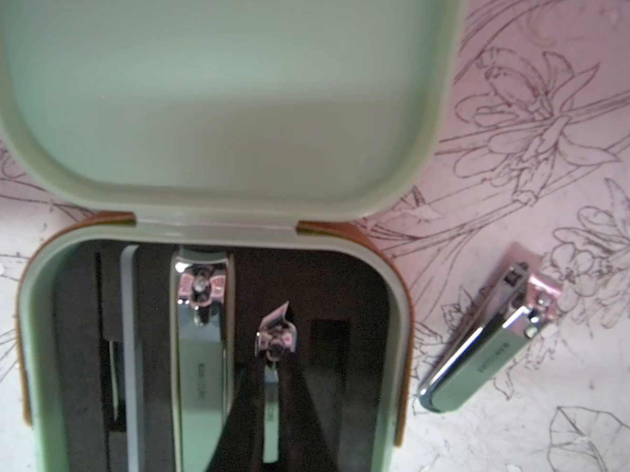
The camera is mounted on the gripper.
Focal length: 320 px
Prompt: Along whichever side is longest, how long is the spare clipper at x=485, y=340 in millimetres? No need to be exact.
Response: 56

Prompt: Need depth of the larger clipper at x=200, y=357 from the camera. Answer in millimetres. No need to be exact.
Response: 95

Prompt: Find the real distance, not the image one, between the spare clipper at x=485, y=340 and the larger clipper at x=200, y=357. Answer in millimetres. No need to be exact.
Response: 88

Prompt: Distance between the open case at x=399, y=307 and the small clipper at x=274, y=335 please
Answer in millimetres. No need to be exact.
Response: 36

